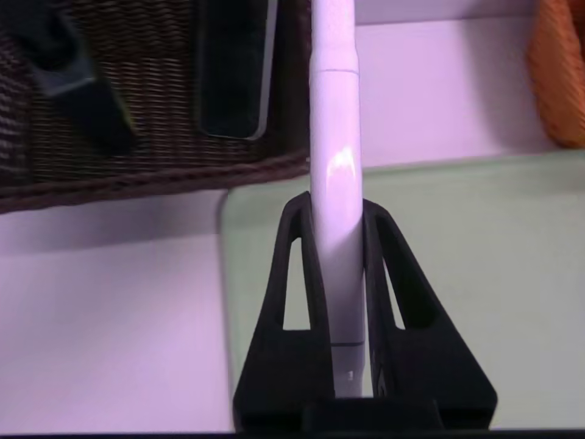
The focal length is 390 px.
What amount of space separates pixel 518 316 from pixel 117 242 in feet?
1.197

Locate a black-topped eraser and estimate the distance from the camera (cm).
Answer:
(88, 102), 29.0 cm

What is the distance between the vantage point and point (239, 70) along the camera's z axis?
0.326 meters

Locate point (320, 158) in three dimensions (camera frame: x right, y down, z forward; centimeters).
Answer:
(0.7, -1.5, 9.8)

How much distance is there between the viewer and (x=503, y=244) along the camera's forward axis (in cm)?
36.0

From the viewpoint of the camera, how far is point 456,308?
344 millimetres

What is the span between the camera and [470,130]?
39.2 centimetres

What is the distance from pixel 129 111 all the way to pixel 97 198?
5.17 inches

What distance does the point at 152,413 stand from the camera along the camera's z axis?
319 mm

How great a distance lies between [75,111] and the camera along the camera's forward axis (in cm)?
29.5

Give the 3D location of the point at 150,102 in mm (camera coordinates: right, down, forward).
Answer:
(-135, -112, 381)

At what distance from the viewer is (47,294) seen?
342 millimetres

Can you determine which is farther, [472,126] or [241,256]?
[472,126]

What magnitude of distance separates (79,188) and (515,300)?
366 millimetres

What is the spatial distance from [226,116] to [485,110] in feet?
0.869

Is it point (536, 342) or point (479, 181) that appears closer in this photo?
point (536, 342)

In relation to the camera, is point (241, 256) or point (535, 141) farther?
point (535, 141)

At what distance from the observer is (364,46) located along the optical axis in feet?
1.360
